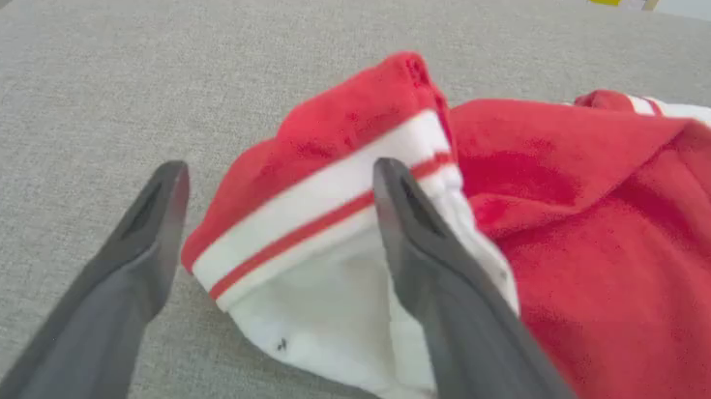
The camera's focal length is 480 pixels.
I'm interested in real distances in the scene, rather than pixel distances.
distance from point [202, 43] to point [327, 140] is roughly 22 cm
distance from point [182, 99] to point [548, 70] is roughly 23 cm
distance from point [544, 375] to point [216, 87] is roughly 24 cm
